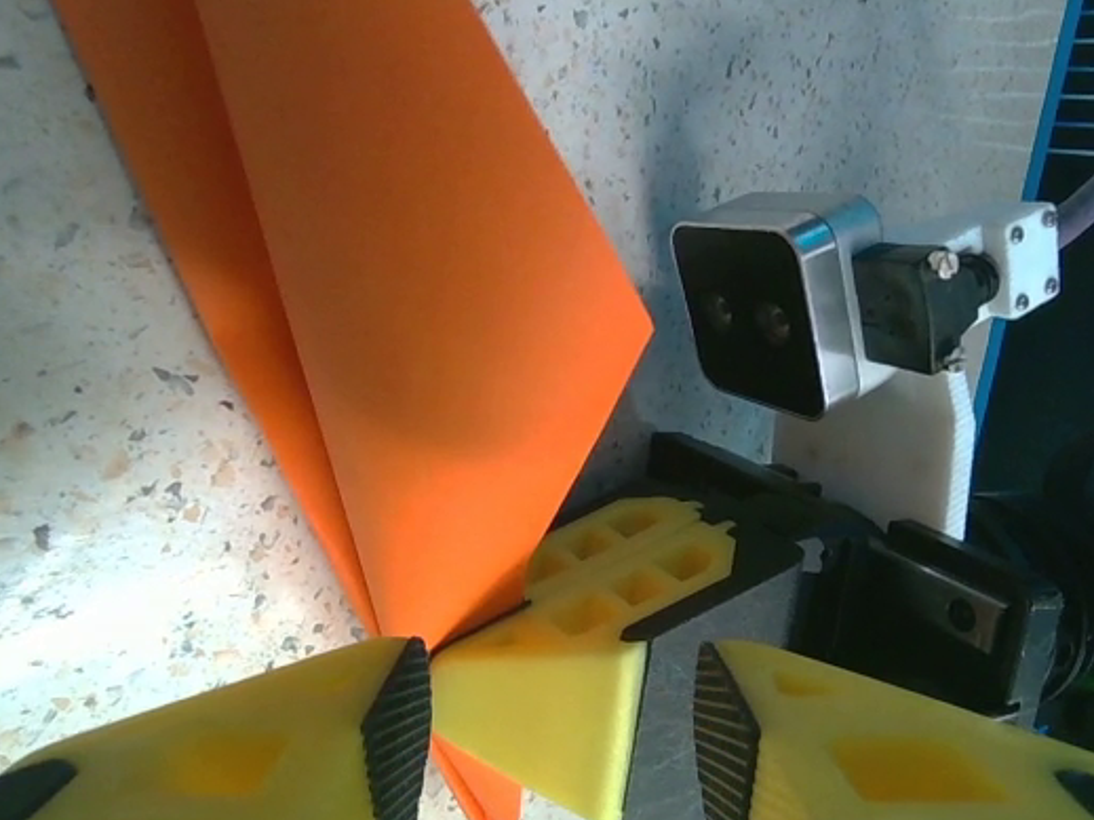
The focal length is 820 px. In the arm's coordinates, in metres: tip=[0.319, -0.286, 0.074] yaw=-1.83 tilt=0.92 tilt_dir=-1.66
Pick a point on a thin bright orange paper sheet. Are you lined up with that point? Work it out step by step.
Thin bright orange paper sheet: pixel (426, 321)
Where the gripper would land, going straight down: (253, 514)
Offset right in the picture ≈ 0.017 m
Offset up in the picture ≈ 0.033 m
Picture right, in the arm's axes = (cos(yaw), sin(yaw)) = (cos(-1.83), sin(-1.83)) = (-0.256, -0.967)
Picture up, in the arm's axes = (-sin(yaw), cos(yaw)) = (0.967, -0.256)
Move = offset right × picture right + offset up × picture up = 0.017 × (-0.256, -0.967) + 0.033 × (0.967, -0.256) = (0.028, -0.025) m
Target = tip + move = (0.319, -0.286) + (0.028, -0.025) = (0.347, -0.311) m
Length of the move = √(0.028² + (-0.025)²) = 0.038 m
Lined up (within 0.02 m)? 0.038 ≥ 0.02, so no
